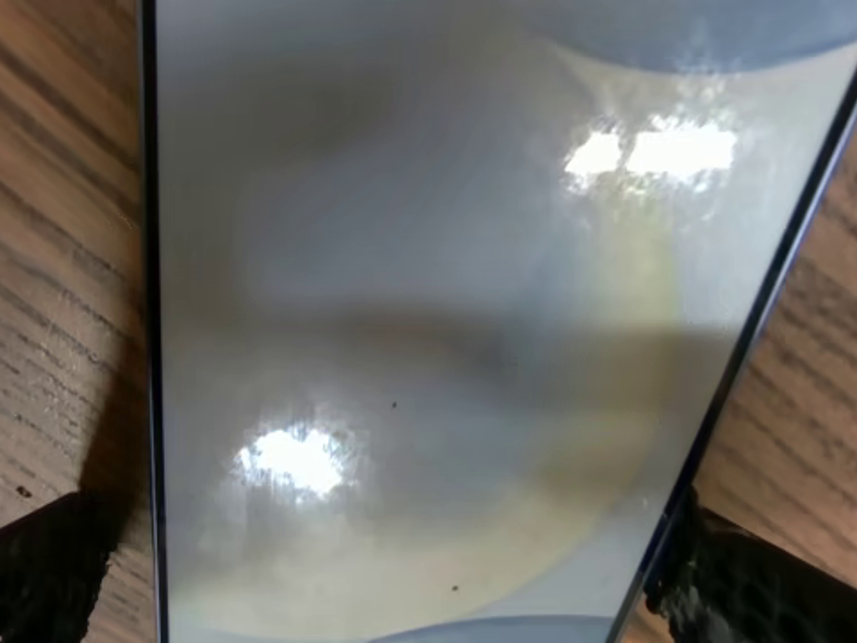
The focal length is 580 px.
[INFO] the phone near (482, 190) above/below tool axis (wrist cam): Up by 55 mm.
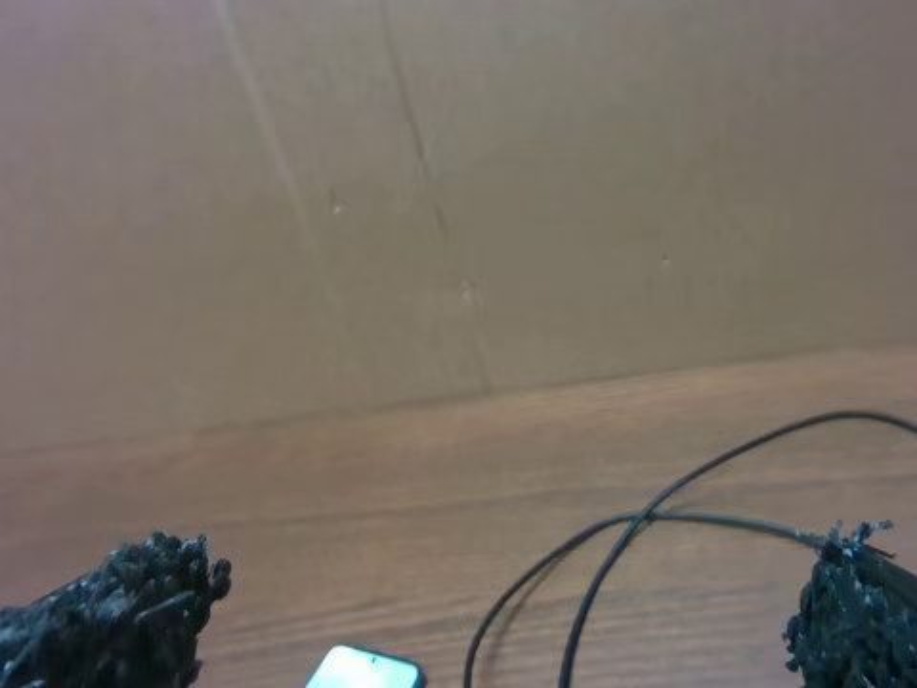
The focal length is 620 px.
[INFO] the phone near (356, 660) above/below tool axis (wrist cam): Down by 281 mm.
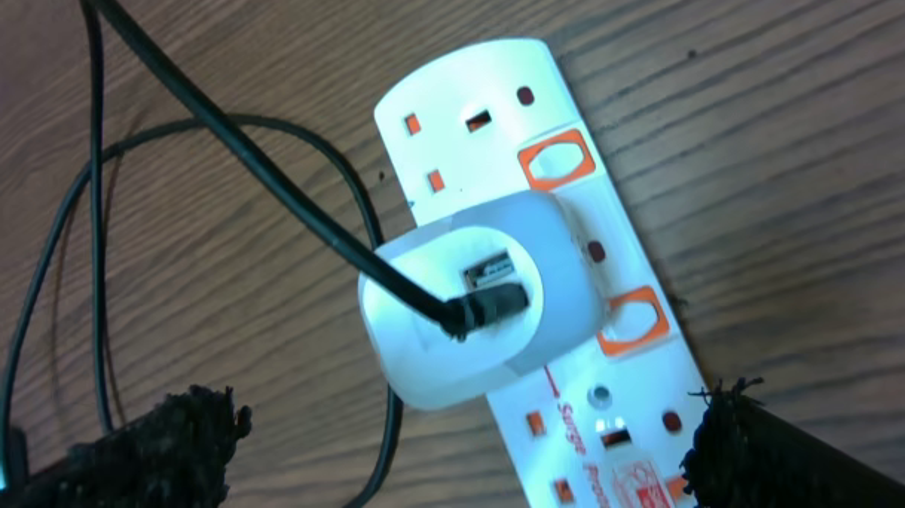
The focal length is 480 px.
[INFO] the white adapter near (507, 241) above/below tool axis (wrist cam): Up by 20 mm.
